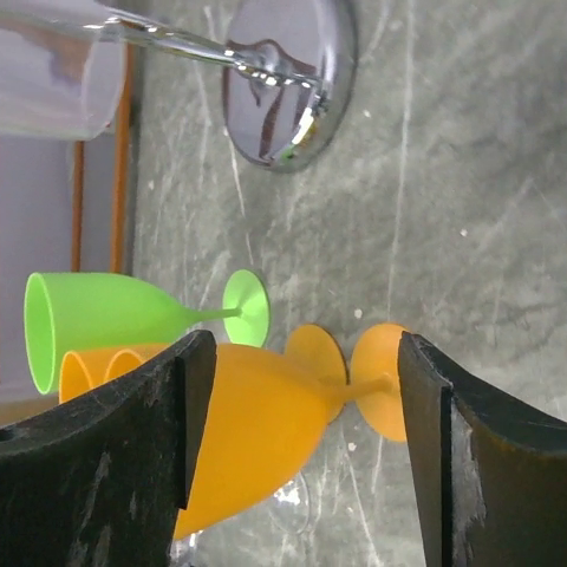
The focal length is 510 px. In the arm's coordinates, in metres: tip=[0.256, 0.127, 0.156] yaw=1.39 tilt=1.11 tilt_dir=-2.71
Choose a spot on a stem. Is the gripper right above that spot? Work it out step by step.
Stem: pixel (149, 34)
Going straight down, the gripper lands at: (553, 310)
Gap right in the image ≈ -0.169 m
Gap up in the image ≈ 0.149 m
Image right, in the arm's axes = (cos(yaw), sin(yaw)) = (cos(1.39), sin(1.39)) = (0.180, 0.984)
Image up, in the arm's axes = (-sin(yaw), cos(yaw)) = (-0.984, 0.180)
Move = gap right · image right + gap up · image up = -0.169 · (0.180, 0.984) + 0.149 · (-0.984, 0.180) = (-0.177, -0.139) m
Goal = tip + move = (0.256, 0.127) + (-0.177, -0.139) = (0.079, -0.012) m
Distance to move = √((-0.177)² + (-0.139)²) = 0.225 m
Lined up (within 0.02 m)? 0.225 ≥ 0.02, so no
